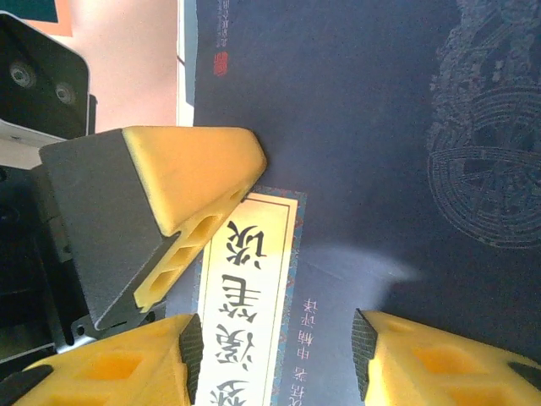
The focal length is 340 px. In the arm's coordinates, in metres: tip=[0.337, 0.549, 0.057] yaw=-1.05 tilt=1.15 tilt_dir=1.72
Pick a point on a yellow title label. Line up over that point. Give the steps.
Yellow title label: at (246, 313)
Spot straight below the gripper: (324, 317)
Offset right in the image ≈ -0.020 m
Offset up in the image ≈ -0.002 m
Image right, in the arm's axes = (cos(yaw), sin(yaw)) = (cos(-1.05), sin(-1.05)) = (0.498, -0.867)
Image up, in the arm's axes = (-sin(yaw), cos(yaw)) = (0.867, 0.498)
Move = offset right * image right + offset up * image up = -0.020 * (0.498, -0.867) + (-0.002) * (0.867, 0.498) = (-0.012, 0.016) m
Target = tip + move = (0.337, 0.549) + (-0.012, 0.016) = (0.325, 0.565) m
Distance to move = sqrt((-0.012)^2 + 0.016^2) = 0.02000 m
Lined up before the move (within 0.02 m)? 0.02000 >= 0.02, so no
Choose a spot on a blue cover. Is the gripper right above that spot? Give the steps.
Blue cover: at (380, 127)
Spot straight below the gripper: (324, 317)
Offset right in the image ≈ 0.012 m
Offset up in the image ≈ 0.054 m
Image right, in the arm's axes = (cos(yaw), sin(yaw)) = (cos(-1.05), sin(-1.05)) = (0.498, -0.867)
Image up, in the arm's axes = (-sin(yaw), cos(yaw)) = (0.867, 0.498)
Move = offset right * image right + offset up * image up = 0.012 * (0.498, -0.867) + 0.054 * (0.867, 0.498) = (0.053, 0.016) m
Target = tip + move = (0.337, 0.549) + (0.053, 0.016) = (0.390, 0.565) m
Distance to move = sqrt(0.053^2 + 0.016^2) = 0.055 m
Lined up (within 0.02 m)? 0.055 >= 0.02, so no
